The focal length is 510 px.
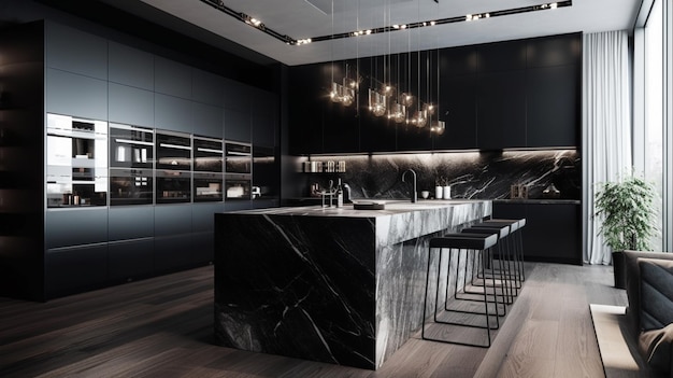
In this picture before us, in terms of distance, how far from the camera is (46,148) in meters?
4.84

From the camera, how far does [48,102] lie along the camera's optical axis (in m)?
4.83

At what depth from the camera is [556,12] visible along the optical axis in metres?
6.21

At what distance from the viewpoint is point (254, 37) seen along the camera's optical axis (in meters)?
7.20

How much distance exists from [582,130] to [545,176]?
32.5 inches

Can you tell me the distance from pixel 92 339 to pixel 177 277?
2488 millimetres

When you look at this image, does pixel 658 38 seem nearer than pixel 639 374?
No

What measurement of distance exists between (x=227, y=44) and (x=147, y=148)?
2.41 metres

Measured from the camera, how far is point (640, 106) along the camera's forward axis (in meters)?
6.80

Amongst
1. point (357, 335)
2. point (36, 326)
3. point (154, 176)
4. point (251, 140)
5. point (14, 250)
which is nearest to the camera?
point (357, 335)

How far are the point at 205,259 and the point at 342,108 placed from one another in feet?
11.1

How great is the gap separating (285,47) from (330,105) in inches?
52.8

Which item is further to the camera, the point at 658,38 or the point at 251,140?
the point at 251,140

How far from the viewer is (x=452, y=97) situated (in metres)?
7.70

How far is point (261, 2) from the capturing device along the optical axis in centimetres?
590

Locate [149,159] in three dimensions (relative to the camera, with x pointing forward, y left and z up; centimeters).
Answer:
(598, 217, 34)

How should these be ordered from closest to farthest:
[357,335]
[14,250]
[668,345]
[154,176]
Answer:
[668,345] → [357,335] → [14,250] → [154,176]

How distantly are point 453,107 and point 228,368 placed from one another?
5.70 m

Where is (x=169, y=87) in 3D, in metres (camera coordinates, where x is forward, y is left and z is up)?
(6.29, 2.05, 1.24)

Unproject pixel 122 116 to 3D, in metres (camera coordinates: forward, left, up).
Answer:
(5.61, 2.34, 0.79)

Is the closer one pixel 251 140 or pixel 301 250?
pixel 301 250

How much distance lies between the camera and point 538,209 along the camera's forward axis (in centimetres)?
704

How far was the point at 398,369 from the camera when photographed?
3.06m
